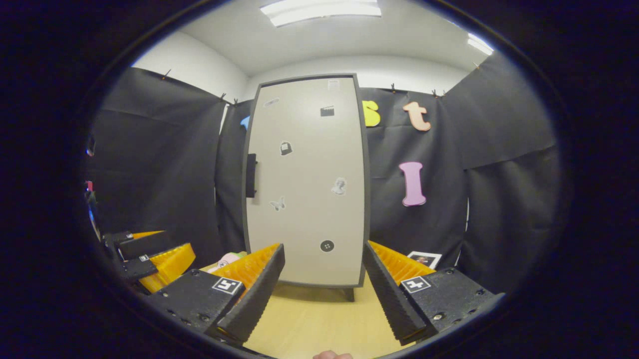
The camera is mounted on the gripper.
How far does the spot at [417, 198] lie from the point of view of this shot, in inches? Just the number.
36.7
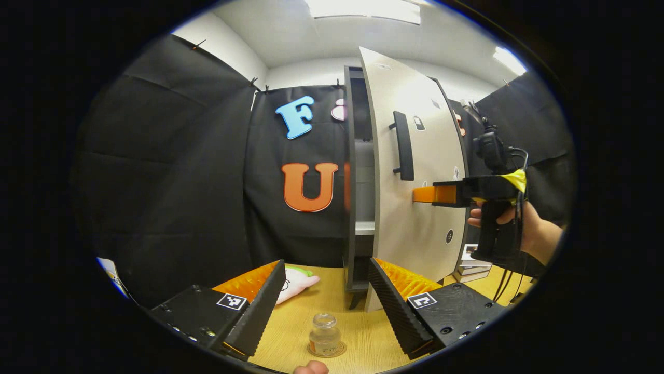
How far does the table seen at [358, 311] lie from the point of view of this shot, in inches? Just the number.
15.3
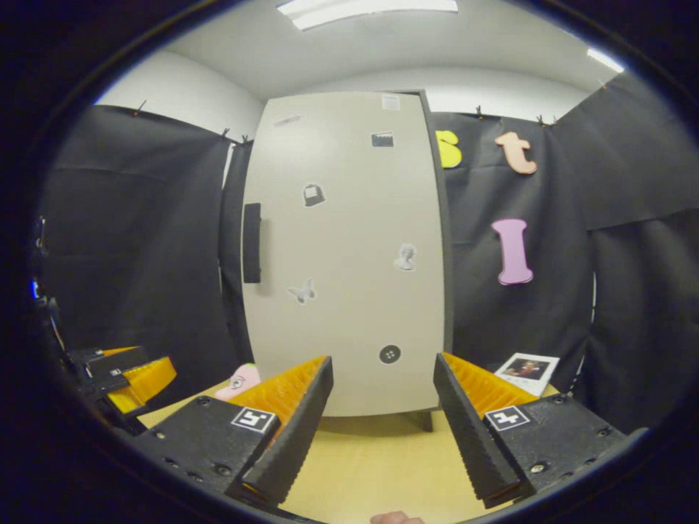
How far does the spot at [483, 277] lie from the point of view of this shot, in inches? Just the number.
36.4
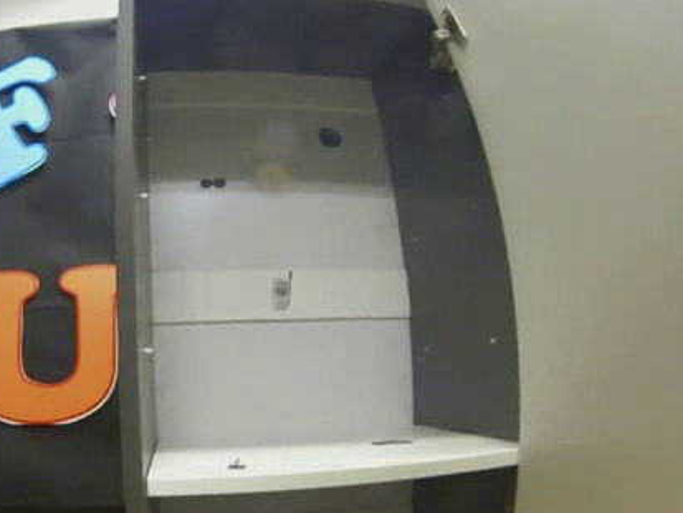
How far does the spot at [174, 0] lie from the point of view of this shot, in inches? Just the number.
20.3
